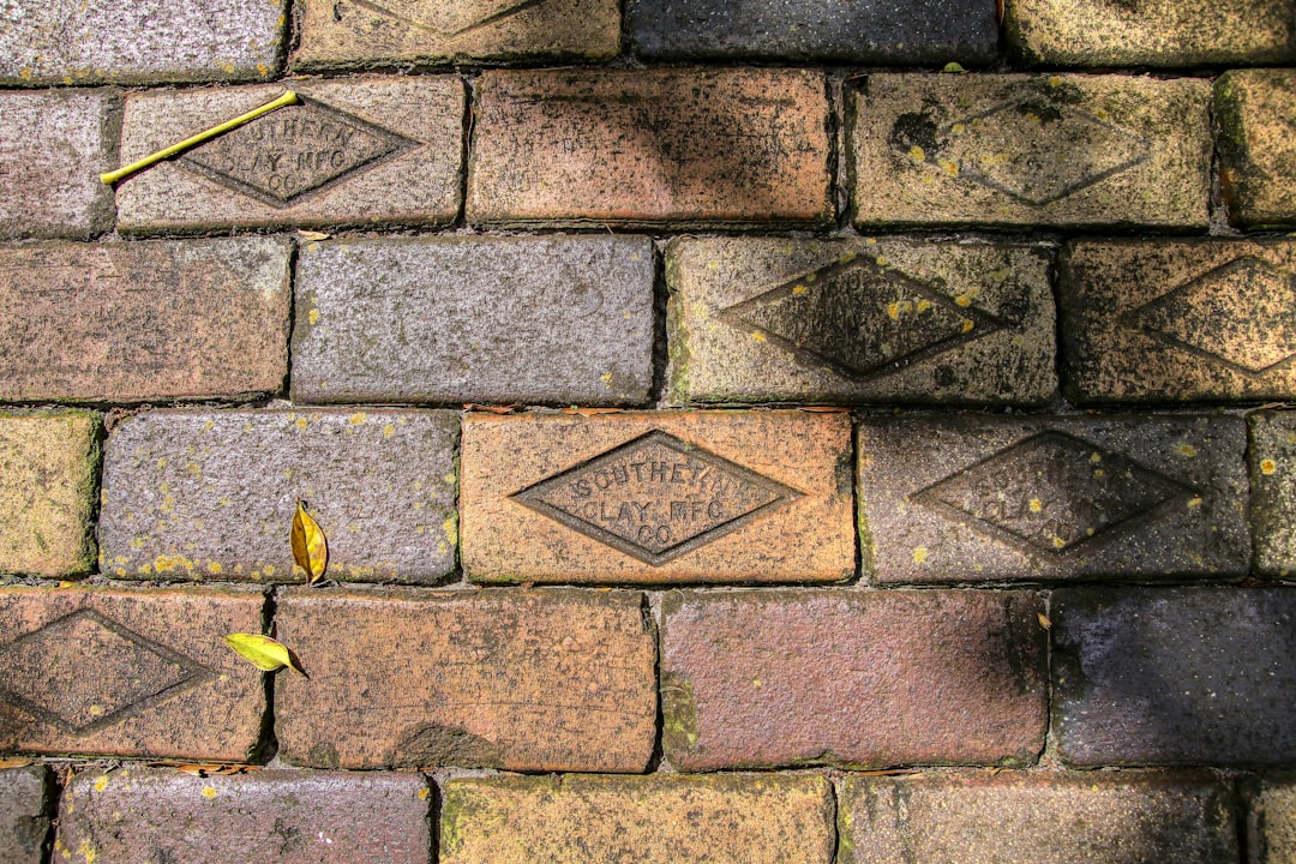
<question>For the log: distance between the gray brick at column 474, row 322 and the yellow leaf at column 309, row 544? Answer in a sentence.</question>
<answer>A straight line from the gray brick at column 474, row 322 to the yellow leaf at column 309, row 544 would be 15.5 cm long.</answer>
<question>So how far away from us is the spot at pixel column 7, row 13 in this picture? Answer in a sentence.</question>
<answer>In camera coordinates, the spot at pixel column 7, row 13 has a depth of 54.9 cm.</answer>
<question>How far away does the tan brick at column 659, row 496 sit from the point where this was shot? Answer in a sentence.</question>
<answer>The tan brick at column 659, row 496 appears at a camera distance of 50.5 cm.</answer>
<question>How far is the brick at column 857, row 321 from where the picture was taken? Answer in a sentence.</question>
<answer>The estimated depth of the brick at column 857, row 321 from the camera is 51.0 cm.</answer>
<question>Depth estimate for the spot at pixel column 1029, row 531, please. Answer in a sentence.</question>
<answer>The estimated depth of the spot at pixel column 1029, row 531 from the camera is 50.5 cm.</answer>
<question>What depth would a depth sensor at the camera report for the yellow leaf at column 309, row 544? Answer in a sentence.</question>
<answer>The estimated depth of the yellow leaf at column 309, row 544 from the camera is 50.8 cm.</answer>
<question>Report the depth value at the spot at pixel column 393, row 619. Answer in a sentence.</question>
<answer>Seen from the camera, the spot at pixel column 393, row 619 lies at a depth of 50.5 cm.</answer>
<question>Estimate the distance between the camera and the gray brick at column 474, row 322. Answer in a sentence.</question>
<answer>Measured from the camera, the gray brick at column 474, row 322 is 51.3 cm away.</answer>
